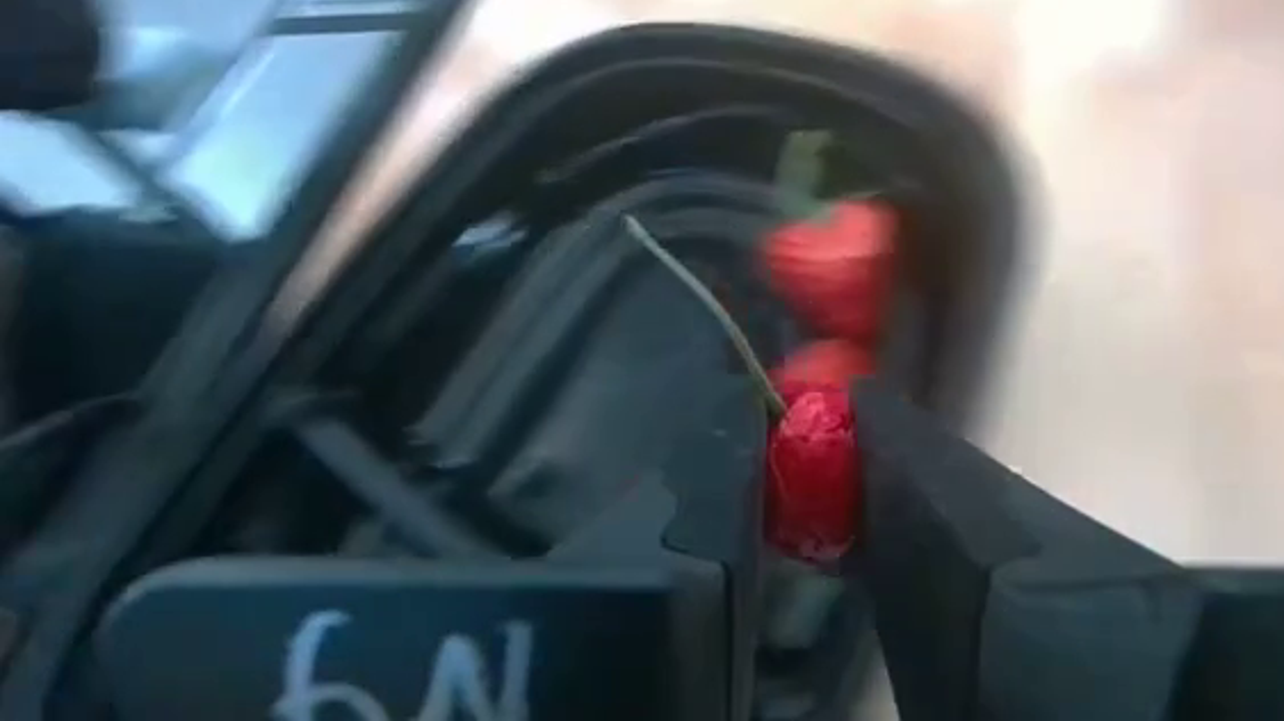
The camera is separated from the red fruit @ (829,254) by 0.19 m.
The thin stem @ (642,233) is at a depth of 0.23 m.
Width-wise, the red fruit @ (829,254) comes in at 0.03 m.
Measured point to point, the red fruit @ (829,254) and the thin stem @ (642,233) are 0.07 m apart.
